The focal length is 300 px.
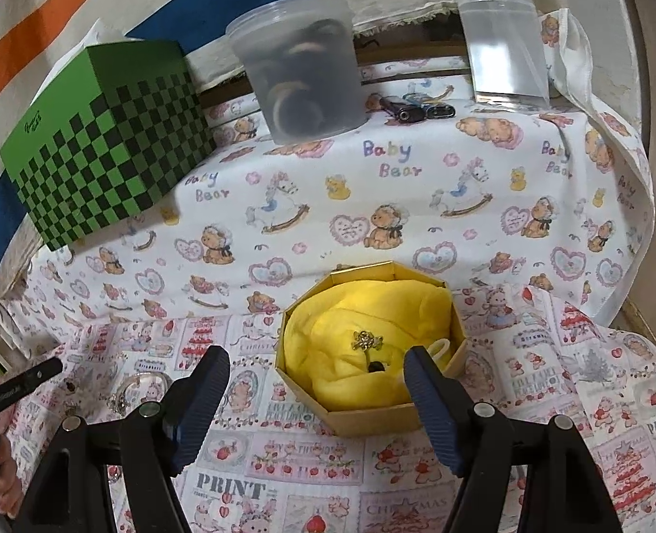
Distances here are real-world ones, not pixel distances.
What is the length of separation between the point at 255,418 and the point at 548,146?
0.944 ft

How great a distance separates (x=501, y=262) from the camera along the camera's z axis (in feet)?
0.718

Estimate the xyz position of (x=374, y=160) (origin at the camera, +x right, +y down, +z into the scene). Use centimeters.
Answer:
(3.0, -6.7, 17.9)

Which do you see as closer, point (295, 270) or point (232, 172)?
point (232, 172)

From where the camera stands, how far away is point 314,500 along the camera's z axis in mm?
132

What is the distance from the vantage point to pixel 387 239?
21.7 cm

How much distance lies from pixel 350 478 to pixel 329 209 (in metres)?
0.176

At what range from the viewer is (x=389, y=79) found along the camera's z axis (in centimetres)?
24.0

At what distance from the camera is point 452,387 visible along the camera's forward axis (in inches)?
3.28

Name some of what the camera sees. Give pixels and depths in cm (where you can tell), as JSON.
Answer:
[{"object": "clear spray bottle", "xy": [503, 29]}, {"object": "gold octagonal box", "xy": [373, 347], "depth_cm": 20.1}, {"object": "green checkered box", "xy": [111, 140], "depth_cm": 14.5}, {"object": "frosted plastic tub", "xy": [303, 68], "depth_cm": 16.4}, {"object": "white ring", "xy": [440, 348]}]

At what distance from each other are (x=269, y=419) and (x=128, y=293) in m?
0.213

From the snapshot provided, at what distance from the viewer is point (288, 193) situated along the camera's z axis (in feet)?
0.647

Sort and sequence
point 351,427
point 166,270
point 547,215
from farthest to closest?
1. point 166,270
2. point 547,215
3. point 351,427

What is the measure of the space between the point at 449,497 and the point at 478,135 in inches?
8.54

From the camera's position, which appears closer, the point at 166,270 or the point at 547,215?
the point at 547,215

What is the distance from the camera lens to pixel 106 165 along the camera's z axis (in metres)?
0.156

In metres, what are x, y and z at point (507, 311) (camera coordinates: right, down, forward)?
(0.145, 0.035, 0.206)

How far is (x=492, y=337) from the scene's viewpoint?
0.639 ft
